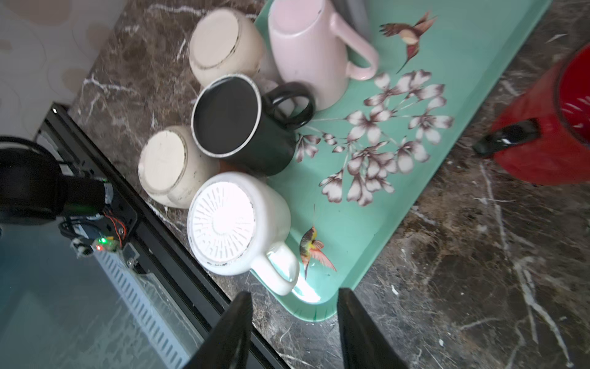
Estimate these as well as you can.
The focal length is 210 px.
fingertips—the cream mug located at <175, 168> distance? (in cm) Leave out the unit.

18.1

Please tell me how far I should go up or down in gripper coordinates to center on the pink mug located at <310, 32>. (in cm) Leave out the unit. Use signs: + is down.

-11.6

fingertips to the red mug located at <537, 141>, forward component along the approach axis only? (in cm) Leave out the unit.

8.4

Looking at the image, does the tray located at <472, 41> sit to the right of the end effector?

Yes

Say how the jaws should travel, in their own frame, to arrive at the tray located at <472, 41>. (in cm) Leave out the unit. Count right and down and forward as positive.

[19.6, -11.7, 20.9]

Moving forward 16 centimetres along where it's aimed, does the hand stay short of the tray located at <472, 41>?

Yes

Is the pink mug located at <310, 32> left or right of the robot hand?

right

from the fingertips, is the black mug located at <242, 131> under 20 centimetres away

Yes

